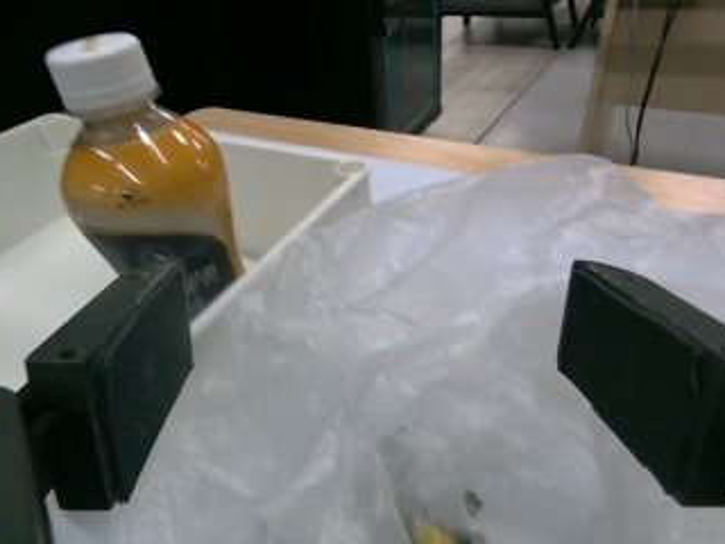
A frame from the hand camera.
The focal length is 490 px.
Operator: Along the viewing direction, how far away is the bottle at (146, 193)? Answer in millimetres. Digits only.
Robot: 164
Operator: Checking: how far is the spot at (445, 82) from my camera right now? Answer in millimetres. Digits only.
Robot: 2637
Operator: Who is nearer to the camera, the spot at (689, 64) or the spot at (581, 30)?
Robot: spot at (689, 64)
